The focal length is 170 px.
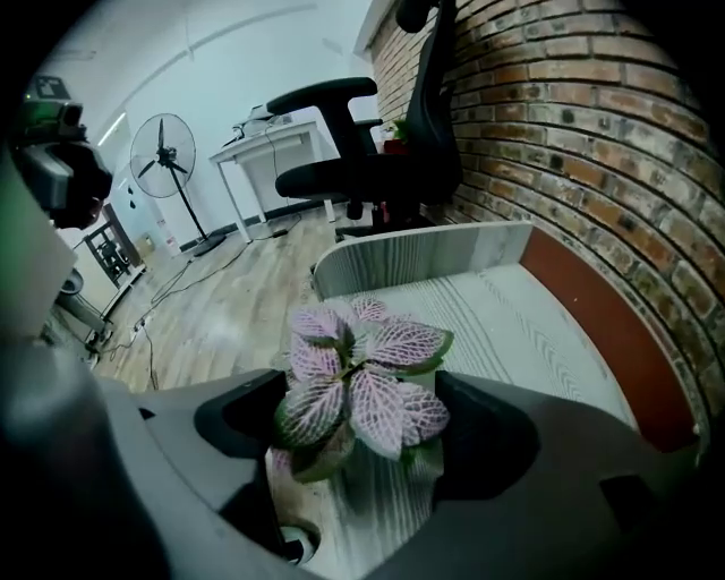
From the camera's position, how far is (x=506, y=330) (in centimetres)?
13.3

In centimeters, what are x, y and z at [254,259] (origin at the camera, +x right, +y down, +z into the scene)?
(-73.7, -19.7, 109.5)

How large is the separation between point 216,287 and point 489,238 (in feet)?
4.288

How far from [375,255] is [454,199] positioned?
72.1 cm

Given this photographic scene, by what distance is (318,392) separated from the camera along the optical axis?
0.067 m

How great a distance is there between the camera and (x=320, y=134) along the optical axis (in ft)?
4.092

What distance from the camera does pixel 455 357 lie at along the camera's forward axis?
126 millimetres

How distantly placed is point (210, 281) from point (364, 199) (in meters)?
1.201

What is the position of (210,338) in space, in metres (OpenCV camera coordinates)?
(-0.684, 0.230, 0.629)

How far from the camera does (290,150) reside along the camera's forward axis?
1.306 meters

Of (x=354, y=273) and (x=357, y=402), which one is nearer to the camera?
(x=357, y=402)

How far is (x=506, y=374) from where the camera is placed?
0.344ft

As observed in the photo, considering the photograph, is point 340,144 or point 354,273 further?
point 340,144

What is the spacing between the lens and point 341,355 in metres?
0.079

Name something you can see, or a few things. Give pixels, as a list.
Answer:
- pink-leaved plant [356,390]

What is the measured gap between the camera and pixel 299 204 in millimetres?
1709

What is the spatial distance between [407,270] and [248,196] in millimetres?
2073

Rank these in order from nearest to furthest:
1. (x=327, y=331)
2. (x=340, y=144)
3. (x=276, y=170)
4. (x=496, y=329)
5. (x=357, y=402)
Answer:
(x=357, y=402) → (x=327, y=331) → (x=496, y=329) → (x=340, y=144) → (x=276, y=170)
